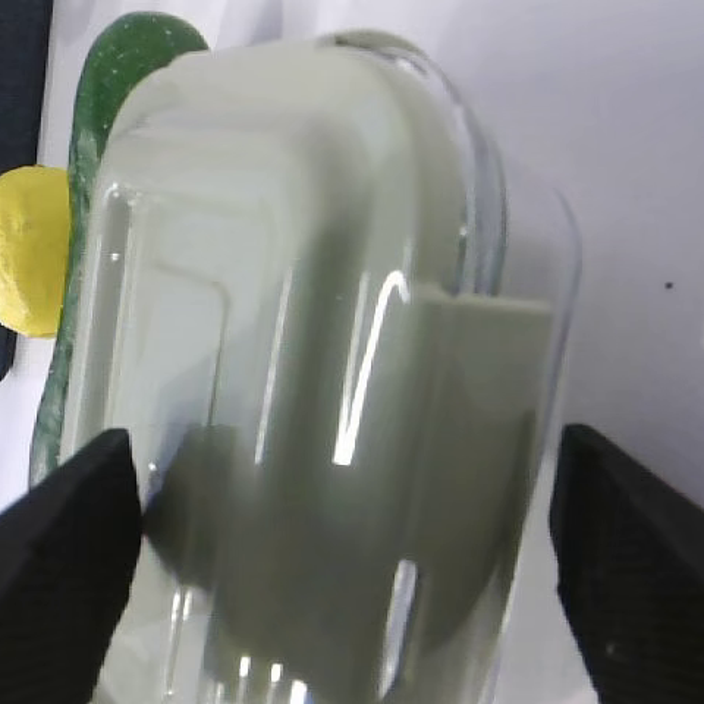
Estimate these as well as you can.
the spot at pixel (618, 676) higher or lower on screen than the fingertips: lower
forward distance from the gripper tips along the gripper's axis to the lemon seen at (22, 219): 165 millimeters
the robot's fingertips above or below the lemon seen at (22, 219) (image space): below
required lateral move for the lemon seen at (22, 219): left
